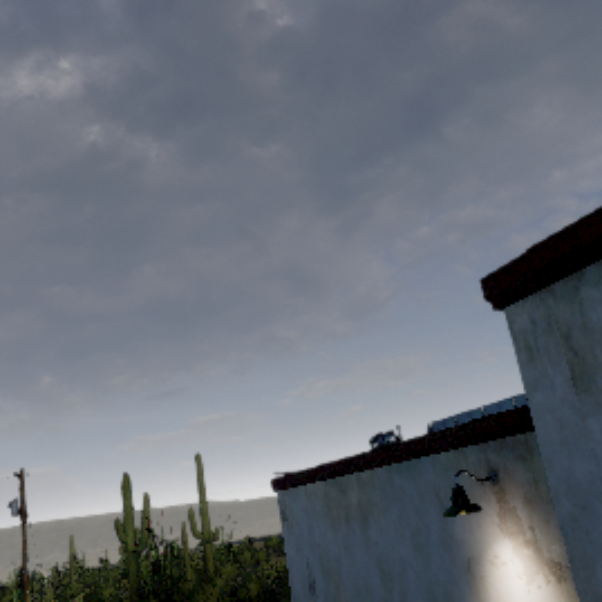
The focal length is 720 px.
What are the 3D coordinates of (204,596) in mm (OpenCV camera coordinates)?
(-4386, 13620, 34741)

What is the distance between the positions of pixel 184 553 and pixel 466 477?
165ft

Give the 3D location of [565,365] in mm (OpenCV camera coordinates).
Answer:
(1746, 415, 4684)

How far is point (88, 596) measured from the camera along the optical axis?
49.8m

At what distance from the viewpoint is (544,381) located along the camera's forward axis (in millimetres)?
4880

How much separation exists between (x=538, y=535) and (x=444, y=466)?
5.87 ft

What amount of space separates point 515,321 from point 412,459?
521 centimetres

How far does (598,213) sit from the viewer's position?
418 cm

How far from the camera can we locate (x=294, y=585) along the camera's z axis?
14770 millimetres

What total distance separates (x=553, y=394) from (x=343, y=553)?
841 centimetres

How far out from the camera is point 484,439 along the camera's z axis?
8.23 m

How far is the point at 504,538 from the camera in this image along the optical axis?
8.10 metres

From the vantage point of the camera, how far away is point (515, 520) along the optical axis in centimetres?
789

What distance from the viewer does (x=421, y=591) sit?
994 centimetres

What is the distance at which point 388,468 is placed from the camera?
10629 millimetres

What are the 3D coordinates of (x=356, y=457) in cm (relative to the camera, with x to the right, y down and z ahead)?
(90, 242, 1142)
